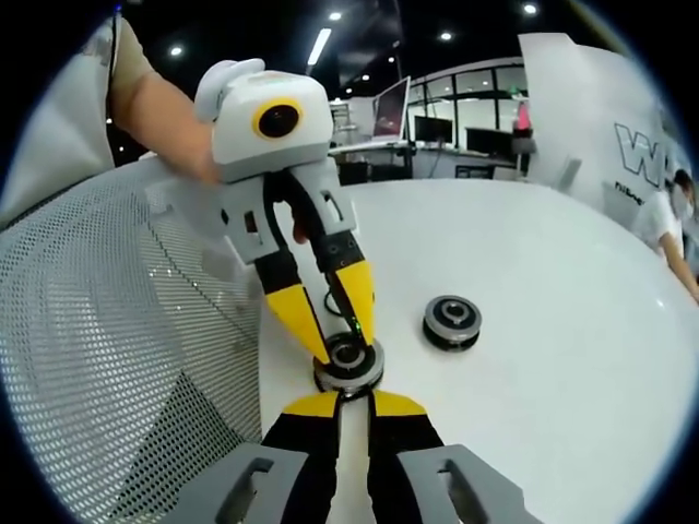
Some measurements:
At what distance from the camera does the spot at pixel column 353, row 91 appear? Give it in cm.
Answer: 338.1 cm
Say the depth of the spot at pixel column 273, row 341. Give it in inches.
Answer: 6.5 in
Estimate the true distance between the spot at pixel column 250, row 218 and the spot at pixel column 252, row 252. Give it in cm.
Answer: 2.1 cm
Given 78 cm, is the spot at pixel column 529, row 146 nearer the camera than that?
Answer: no
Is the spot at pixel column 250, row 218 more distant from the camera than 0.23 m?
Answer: no
